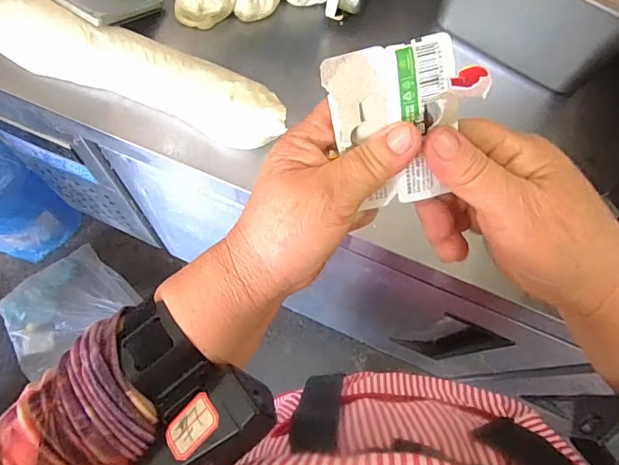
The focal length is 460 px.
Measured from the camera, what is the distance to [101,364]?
8.91 inches

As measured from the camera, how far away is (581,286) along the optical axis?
23.0 cm

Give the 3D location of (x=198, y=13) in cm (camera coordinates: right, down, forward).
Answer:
(-15.2, -30.1, 60.0)

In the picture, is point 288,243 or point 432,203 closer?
point 288,243

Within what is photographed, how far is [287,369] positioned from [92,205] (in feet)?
2.140

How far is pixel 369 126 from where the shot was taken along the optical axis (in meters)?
0.232

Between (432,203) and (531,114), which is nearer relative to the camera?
(432,203)

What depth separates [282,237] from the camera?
0.222 metres

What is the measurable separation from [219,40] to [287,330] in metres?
0.822

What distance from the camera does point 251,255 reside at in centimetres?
23.1

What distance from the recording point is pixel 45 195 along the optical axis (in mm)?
1123

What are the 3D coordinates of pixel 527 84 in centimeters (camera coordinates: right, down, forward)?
(29.0, -20.0, 63.9)

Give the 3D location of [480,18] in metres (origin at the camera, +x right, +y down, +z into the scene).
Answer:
(0.223, -0.282, 0.615)

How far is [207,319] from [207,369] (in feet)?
0.096

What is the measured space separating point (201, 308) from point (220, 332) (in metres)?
0.016

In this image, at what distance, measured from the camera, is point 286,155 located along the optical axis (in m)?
0.230

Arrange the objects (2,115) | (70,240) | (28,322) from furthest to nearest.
1. (70,240)
2. (28,322)
3. (2,115)

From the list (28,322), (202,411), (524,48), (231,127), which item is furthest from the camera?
(28,322)

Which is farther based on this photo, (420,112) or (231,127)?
(231,127)

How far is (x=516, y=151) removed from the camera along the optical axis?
0.232 metres

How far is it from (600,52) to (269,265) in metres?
0.531

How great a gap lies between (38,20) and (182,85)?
0.208 m

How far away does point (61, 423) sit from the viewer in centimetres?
22.1
